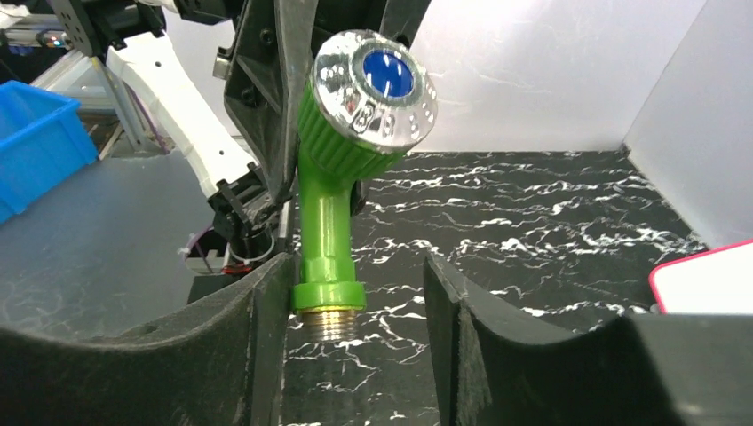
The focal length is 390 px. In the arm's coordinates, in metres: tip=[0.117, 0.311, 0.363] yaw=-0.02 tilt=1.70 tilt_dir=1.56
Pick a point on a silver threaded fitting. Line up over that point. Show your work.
Silver threaded fitting: at (330, 326)
Going straight down, the gripper lands at: (356, 262)
Offset right in the picture ≈ -0.007 m
Offset up in the picture ≈ -0.026 m
Picture right, in the arm's axes = (cos(yaw), sin(yaw)) = (cos(-0.02), sin(-0.02)) = (1.000, -0.020)
Picture up, in the arm's axes = (-sin(yaw), cos(yaw)) = (0.020, 1.000)
Move = offset right × picture right + offset up × picture up = -0.007 × (1.000, -0.020) + (-0.026) × (0.020, 1.000) = (-0.008, -0.026) m
New position = tip + move = (0.117, 0.311) + (-0.008, -0.026) = (0.109, 0.285) m
Length of the move = √((-0.008)² + (-0.026)²) = 0.027 m
Lined up before moving (within 0.02 m)? 0.027 ≥ 0.02, so no
